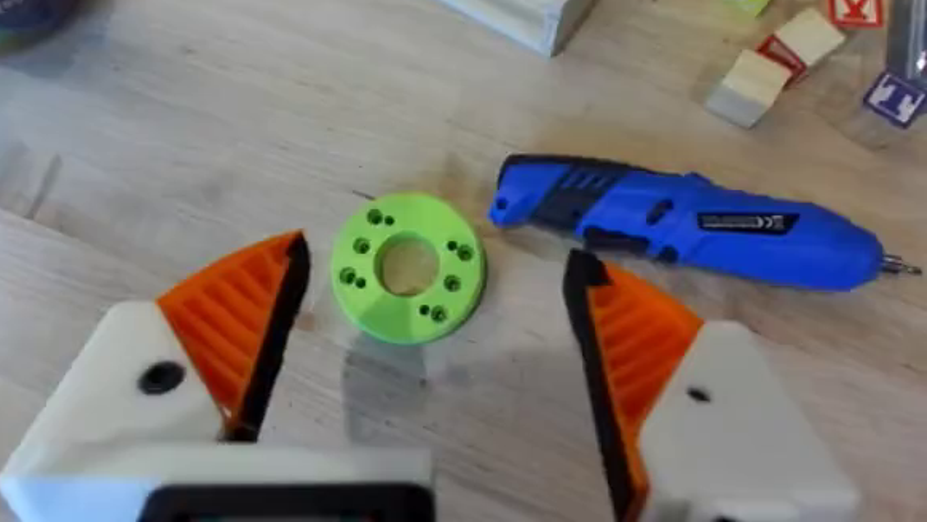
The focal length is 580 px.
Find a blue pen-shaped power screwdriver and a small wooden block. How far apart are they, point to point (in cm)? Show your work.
Blue pen-shaped power screwdriver: at (662, 216), depth: about 30.9 cm
Small wooden block: at (744, 96), depth: about 33.6 cm
Difference in the image plane: about 9.1 cm
Depth difference = 33.6 - 30.9 = 2.7 cm
Distance = sqrt(difference in the image plane^2 + depth difference^2) = sqrt(9.1^2 + 2.7^2) = 9.5 cm
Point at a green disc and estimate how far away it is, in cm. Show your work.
Pixel: (404, 217)
Edge pixels: (353, 215), (460, 323)
Apparent size = sqrt((460 - 353)^2 + (323 - 215)^2) = 152 px
True size: about 8.8 cm
Distance from the camera = focal length * true size / apparent size = 580 * 8.8 / 152 = 33.6 cm
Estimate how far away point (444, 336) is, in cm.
33.7
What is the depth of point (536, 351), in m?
0.334
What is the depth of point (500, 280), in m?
0.347
